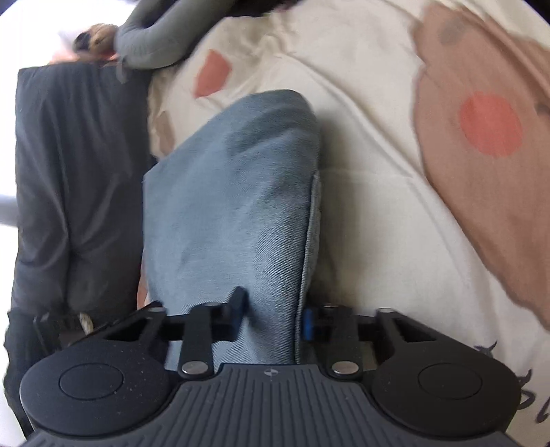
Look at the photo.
distance the grey sleeve located at <151, 38> to the dark grey cloth located at <69, 172>:
33.5 centimetres
3D dist the spot at pixel <450, 296> to the spot at pixel <125, 229>:
59.9 centimetres
the dark grey cloth located at <69, 172> depth beyond the grey sleeve located at <151, 38>:
12.7 centimetres
